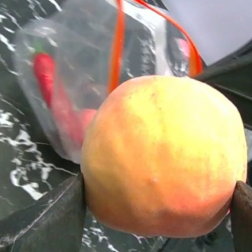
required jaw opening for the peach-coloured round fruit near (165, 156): 6.5 cm.
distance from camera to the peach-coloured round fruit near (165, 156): 12.3 cm.
